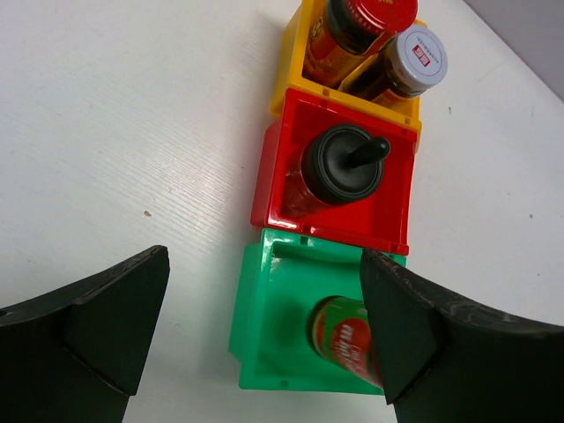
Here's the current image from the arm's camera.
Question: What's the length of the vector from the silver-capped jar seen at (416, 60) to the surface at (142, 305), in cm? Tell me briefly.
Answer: Estimated: 31.4 cm.

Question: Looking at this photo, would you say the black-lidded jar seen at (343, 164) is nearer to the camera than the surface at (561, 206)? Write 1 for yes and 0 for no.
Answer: 1

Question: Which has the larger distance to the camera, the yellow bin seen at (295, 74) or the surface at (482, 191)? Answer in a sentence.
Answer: The surface at (482, 191) is further.

